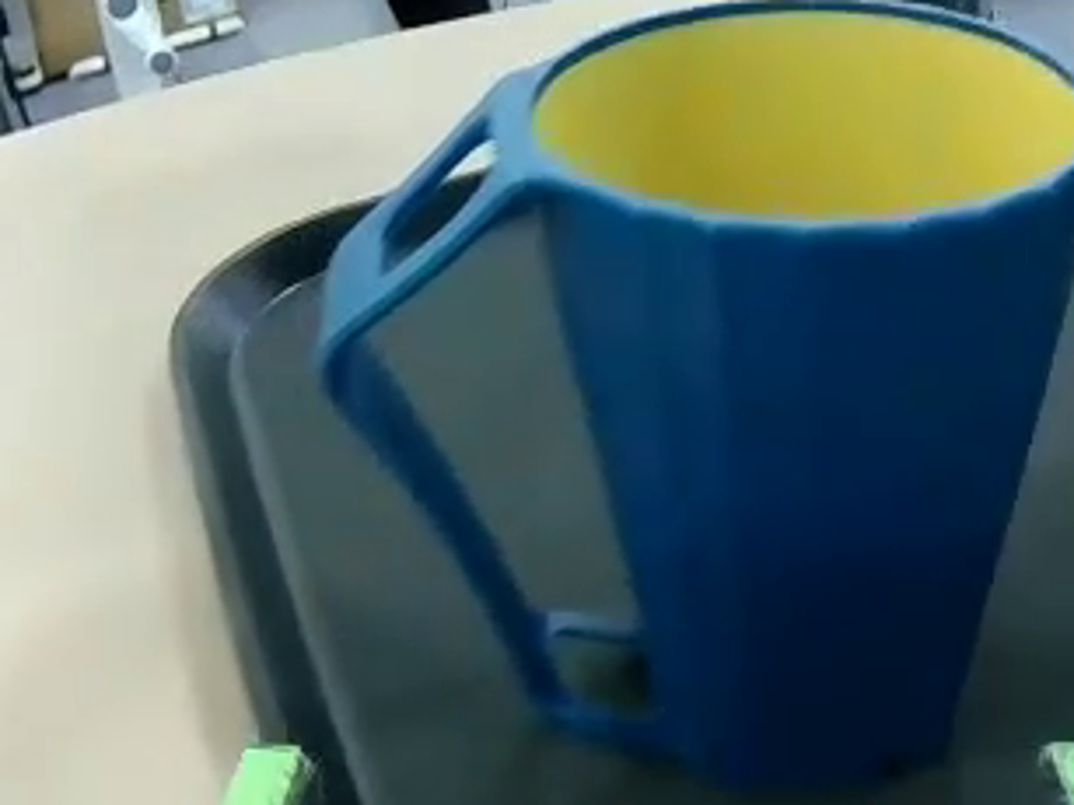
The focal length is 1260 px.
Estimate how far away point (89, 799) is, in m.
0.218
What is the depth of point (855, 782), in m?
0.216
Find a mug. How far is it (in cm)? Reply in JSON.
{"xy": [883, 267], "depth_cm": 14.6}
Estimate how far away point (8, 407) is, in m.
0.320
